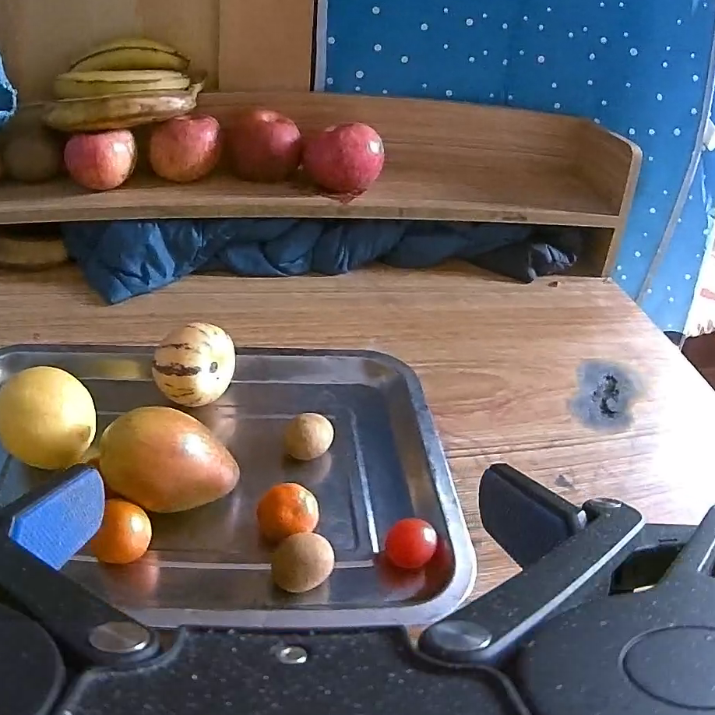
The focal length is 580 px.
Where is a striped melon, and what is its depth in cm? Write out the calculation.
Location: (195, 363)
Edge pixels: (165, 396), (227, 333)
Size in the image = sqrt((227 - 165)^2 + (396 - 333)^2) = 88 px
True size ≈ 5.2 cm
Distance = focal length * true size / size in the image = 580 * 5.2 / 88 = 34.3 cm
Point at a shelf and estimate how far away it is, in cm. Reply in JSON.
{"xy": [441, 198], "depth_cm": 48.5}
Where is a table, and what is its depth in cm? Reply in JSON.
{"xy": [519, 338], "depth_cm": 42.7}
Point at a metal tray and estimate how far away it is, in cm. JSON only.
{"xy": [421, 418], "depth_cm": 33.1}
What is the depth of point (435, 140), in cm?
53.7
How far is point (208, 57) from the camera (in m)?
0.497
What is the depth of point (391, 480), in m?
0.307
